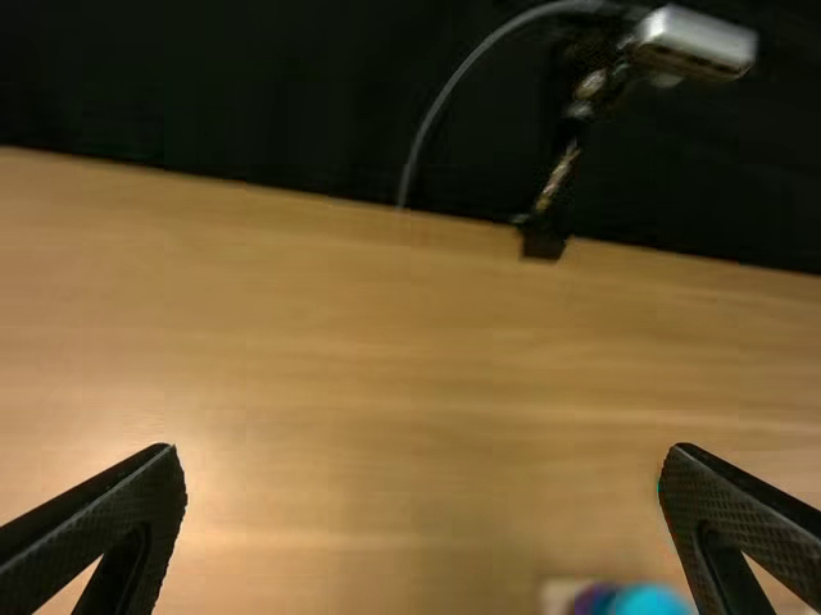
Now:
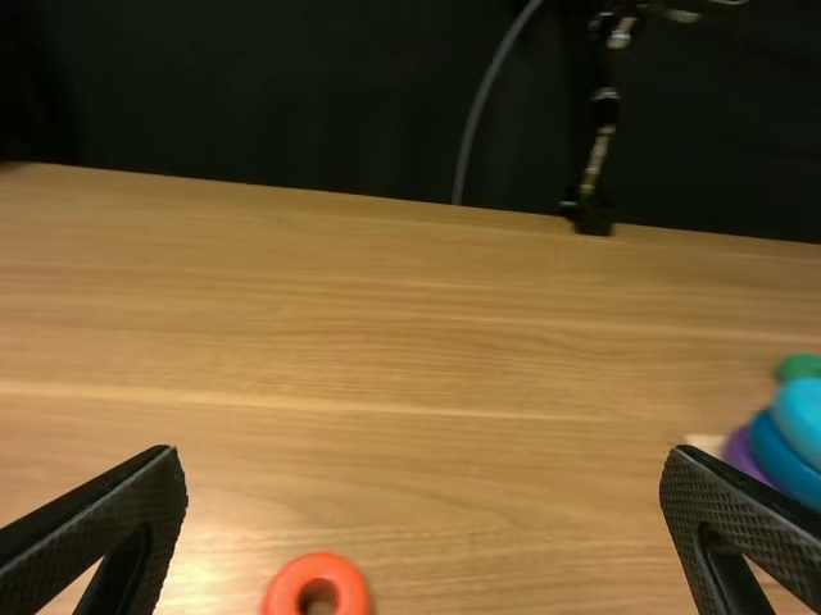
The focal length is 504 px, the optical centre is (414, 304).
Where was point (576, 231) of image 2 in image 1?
[523, 253]
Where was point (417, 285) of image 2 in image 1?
[333, 355]
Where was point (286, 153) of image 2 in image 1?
[211, 130]
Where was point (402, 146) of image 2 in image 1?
[344, 134]
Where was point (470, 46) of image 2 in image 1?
[427, 33]
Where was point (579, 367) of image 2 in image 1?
[474, 475]
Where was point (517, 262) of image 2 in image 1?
[446, 311]
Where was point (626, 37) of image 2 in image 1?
[603, 80]
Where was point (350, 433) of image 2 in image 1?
[237, 581]
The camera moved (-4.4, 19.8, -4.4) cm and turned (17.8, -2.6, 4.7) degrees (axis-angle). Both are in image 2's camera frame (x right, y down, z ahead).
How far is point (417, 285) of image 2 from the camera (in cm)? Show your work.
Match in image 1: (333, 355)
Lens distortion: small
With the camera's turn undone = (333, 355) rotated by (-17.8, 2.6, -4.7) degrees = (362, 529)
Parallax in y = 529 − 285 = 244 px
Pixels from centre = 529 − 304 = 225 px
Depth = (focal length × move down − pixels from centre × move ahead) ÷ parallax = (504 × 19.8 − 225 × (-4.4)) ÷ 244 = (9979.2 − (-990)) ÷ 244 = 10969.2 ÷ 244 = 45.0 cm
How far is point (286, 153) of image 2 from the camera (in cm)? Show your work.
Match in image 1: (211, 130)
Lens distortion: small
With the camera's turn undone = (211, 130) rotated by (-17.8, 2.6, -4.7) degrees = (240, 309)
Parallax in y = 309 − 153 = 156 px
Pixels from centre = 309 − 304 = 5 px
Depth = (focal length × move down − pixels from centre × move ahead) ÷ parallax = (504 × 19.8 − 5 × (-4.4)) ÷ 156 = (9979.2 − (-22)) ÷ 156 = 10001.2 ÷ 156 = 64.1 cm
